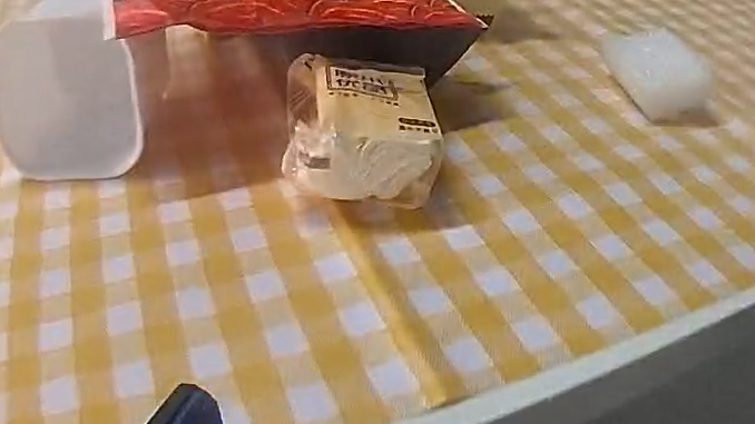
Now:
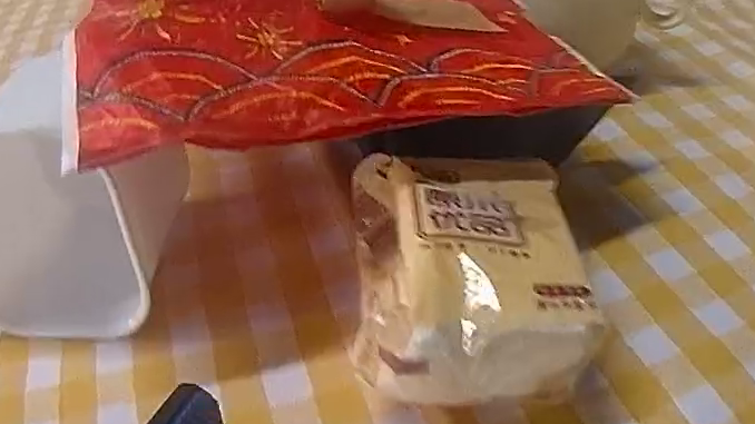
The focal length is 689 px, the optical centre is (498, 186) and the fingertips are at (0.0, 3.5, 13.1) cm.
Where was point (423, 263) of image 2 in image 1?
[330, 103]
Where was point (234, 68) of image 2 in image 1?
out of view
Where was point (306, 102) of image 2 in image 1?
[262, 9]
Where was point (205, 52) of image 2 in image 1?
out of view
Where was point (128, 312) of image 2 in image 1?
[125, 157]
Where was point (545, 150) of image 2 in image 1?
[421, 63]
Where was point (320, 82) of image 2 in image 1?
out of view
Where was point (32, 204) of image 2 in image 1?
[62, 80]
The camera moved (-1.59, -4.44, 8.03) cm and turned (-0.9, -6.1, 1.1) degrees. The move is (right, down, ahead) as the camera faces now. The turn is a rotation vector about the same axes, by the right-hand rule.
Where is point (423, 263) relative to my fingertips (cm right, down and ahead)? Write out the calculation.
Same point in image 1: (330, 103)
Lens distortion: small
With the camera's turn undone = (330, 103) rotated by (0.9, 6.1, -1.1) degrees = (404, 96)
Parallax in y = 96 - 263 = -167 px
Pixels from centre = 96 - 186 = -90 px
Depth = (focal length × move down - pixels from centre × move ahead) / parallax = (689 × (-4.44) - (-90) × 8.03) / (-167) = (-3059.16 - (-722.7)) / (-167) = -2336.46 / (-167) = 14.0 cm
Right of the camera = (x - centre x) × depth / focal length = (423 - 498) × 14.0 / 689 = -1.5 cm
Down from the camera = (y - centre y) × depth / focal length = (263 - 186) × 14.0 / 689 = 1.6 cm
From the fingertips = (right, down, depth) - fingertips = (-1.5, 1.6, 14.0) - (0.0, 3.5, 13.1) = (-1.5, -1.9, 0.9) cm
Would the fingertips close on that exact spot? maybe
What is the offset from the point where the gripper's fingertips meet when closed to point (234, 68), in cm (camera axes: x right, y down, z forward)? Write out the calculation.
Same point in image 1: out of view, so can't triangulate
Depth by eye ≈ 14.7 cm
Right of the camera ≈ -6.0 cm
Down from the camera ≈ -2.7 cm
From the fingertips = (right, down, depth) - fingertips = (-6.0, -2.7, 14.7) - (0.0, 3.5, 13.1) = (-6.0, -6.2, 1.6) cm
Would the fingertips close on that exact spot? no
